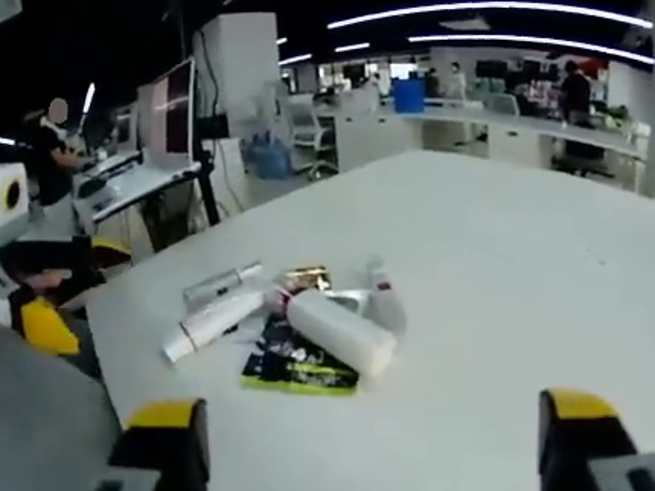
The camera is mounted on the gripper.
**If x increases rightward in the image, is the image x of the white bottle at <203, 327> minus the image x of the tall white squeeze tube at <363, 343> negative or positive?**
Negative

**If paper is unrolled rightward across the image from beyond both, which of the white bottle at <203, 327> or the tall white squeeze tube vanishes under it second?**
The tall white squeeze tube

